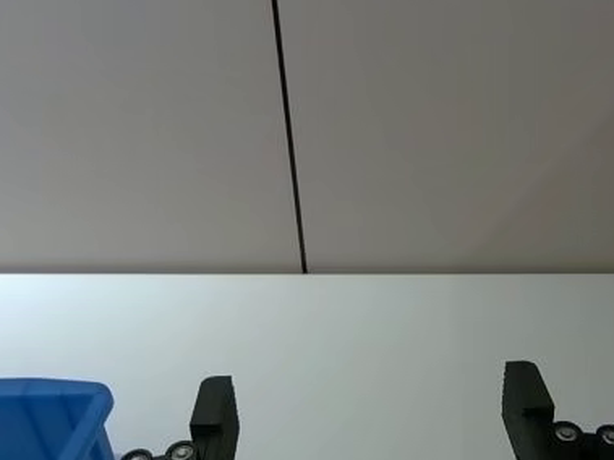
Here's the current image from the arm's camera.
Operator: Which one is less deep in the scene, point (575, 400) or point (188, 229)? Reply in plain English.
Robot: Of point (575, 400) and point (188, 229), the shallower in depth is point (575, 400).
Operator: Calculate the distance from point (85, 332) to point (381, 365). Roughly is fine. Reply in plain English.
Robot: Measured point to point, point (85, 332) and point (381, 365) are 10 inches apart.
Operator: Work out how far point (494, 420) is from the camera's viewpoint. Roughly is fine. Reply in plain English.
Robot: In this image, the depth of point (494, 420) is roughly 16 inches.
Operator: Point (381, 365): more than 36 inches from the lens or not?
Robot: no
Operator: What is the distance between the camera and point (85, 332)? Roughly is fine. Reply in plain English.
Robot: The camera is separated from point (85, 332) by 21 inches.
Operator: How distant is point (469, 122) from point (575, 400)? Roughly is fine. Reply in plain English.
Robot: A straight line from point (575, 400) to point (469, 122) would be 9 inches long.
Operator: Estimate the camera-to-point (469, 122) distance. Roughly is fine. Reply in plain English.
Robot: The z-distance from the camera to point (469, 122) is 20 inches.
